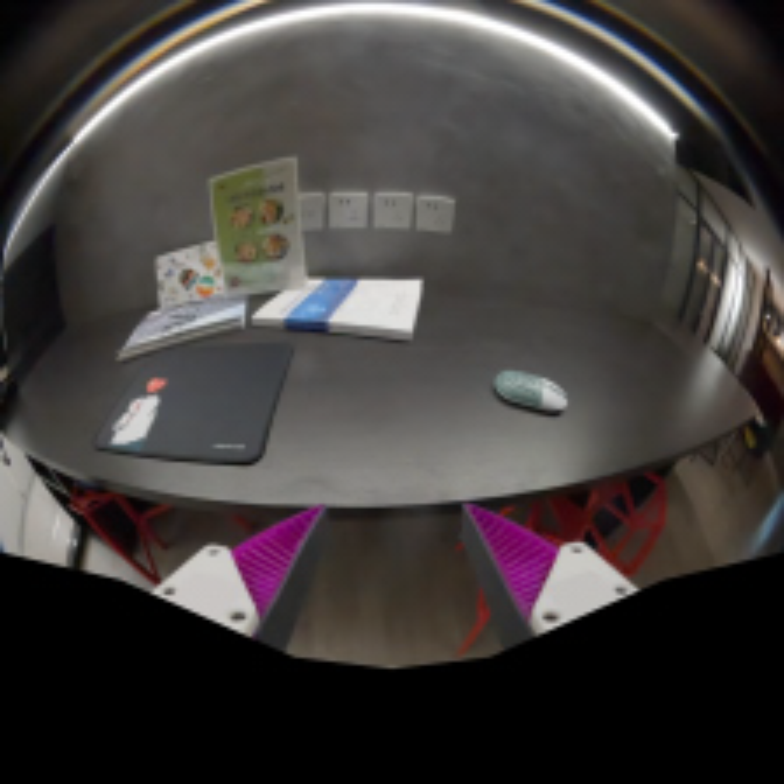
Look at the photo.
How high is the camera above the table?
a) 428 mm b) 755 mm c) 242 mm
c) 242 mm
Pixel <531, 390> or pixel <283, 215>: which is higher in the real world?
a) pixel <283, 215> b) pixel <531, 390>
a) pixel <283, 215>
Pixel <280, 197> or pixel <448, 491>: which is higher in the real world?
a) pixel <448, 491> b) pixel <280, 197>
b) pixel <280, 197>
